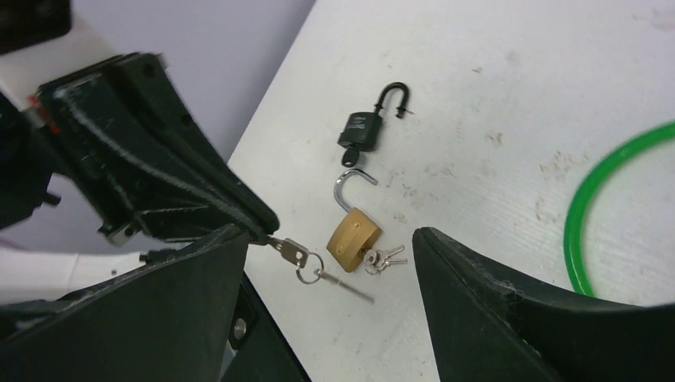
In this photo, is the gripper on the right or the left side of the small black padlock @ (357,139)? Return JSON.
Answer:
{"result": "left"}
Based on the photo, which is farther from the gripper's fingertips: the brass padlock @ (357,232) or the thin key @ (326,276)? Return JSON.
Answer:
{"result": "thin key"}
In the image, is the small black padlock @ (357,139) down or up with respect to the brass padlock @ (357,232)? Return JSON.
Answer:
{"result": "up"}
